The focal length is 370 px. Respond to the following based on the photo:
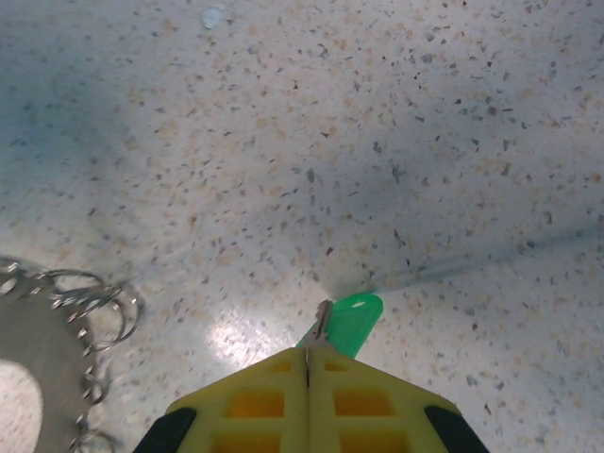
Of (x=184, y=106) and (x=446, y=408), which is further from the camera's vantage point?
(x=184, y=106)

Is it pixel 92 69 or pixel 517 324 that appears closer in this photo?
pixel 517 324

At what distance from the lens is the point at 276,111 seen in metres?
0.141

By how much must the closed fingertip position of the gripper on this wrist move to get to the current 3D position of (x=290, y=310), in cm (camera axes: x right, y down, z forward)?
(-0.7, -0.3, 5.4)

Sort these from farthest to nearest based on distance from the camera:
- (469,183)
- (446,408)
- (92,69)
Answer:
(92,69)
(469,183)
(446,408)

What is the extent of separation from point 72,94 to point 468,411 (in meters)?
0.205

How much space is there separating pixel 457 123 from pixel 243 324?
111mm

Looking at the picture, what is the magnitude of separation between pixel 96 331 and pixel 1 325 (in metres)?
0.052

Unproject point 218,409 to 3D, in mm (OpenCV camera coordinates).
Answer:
(-15, 31, 63)

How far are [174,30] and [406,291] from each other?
0.445 feet

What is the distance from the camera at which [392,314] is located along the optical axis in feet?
0.458

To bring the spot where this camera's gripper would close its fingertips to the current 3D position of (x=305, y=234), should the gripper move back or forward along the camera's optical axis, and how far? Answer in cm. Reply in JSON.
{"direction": "forward", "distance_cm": 5.0}

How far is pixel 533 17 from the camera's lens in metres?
0.122

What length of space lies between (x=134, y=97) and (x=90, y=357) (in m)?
0.114

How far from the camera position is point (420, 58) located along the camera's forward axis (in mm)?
130

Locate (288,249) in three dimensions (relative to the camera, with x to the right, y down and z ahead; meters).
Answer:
(-0.006, 0.008, 0.145)

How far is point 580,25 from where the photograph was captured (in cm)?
12.0

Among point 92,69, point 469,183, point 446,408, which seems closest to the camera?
point 446,408

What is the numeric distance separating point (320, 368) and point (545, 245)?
0.323 ft

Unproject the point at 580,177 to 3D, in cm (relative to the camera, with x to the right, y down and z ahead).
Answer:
(9.4, -1.8, 12.4)

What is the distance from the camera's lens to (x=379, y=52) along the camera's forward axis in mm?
132

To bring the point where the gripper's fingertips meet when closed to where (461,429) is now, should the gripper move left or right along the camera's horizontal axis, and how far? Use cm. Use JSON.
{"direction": "right", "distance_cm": 2.3}

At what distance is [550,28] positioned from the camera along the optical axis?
12.2cm

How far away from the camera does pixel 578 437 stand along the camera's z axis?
13.2cm

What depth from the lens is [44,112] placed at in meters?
0.159

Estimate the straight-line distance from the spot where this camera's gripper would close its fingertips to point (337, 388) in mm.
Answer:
23

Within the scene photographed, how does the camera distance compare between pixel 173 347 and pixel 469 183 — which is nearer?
pixel 469 183
